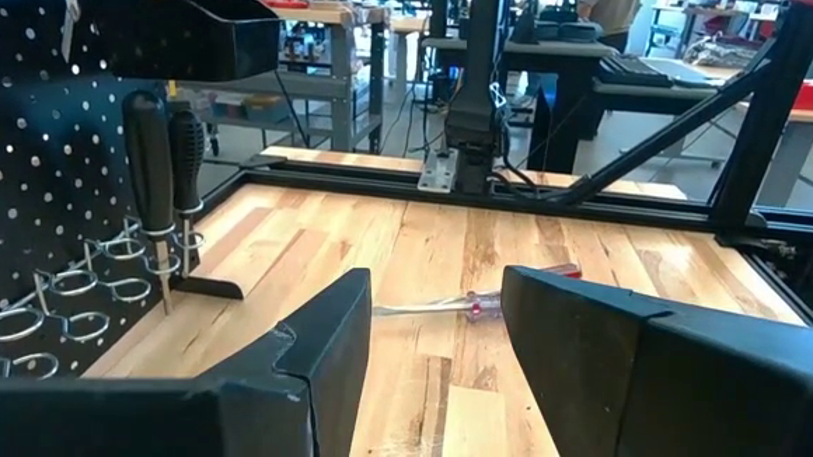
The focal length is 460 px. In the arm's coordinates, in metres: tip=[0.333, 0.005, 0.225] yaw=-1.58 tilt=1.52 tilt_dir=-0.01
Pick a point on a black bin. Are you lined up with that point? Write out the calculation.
Black bin: pixel (177, 28)
Spot straight below the gripper: below the picture
Offset right in the picture ≈ -0.160 m
Offset up in the picture ≈ 0.221 m
Picture right, in the arm's axes = (cos(yaw), sin(yaw)) = (cos(-1.58), sin(-1.58)) = (-0.009, -1.000)
Picture up, in the arm's axes = (-sin(yaw), cos(yaw)) = (1.000, -0.009)
Move = offset right × picture right + offset up × picture up = -0.160 × (-0.009, -1.000) + 0.221 × (1.000, -0.009) = (0.222, 0.158) m
Goal = tip + move = (0.333, 0.005) + (0.222, 0.158) = (0.555, 0.163) m
Length of the move = √(0.222² + 0.158²) = 0.272 m
Lined up (within 0.02 m)? 0.272 ≥ 0.02, so no
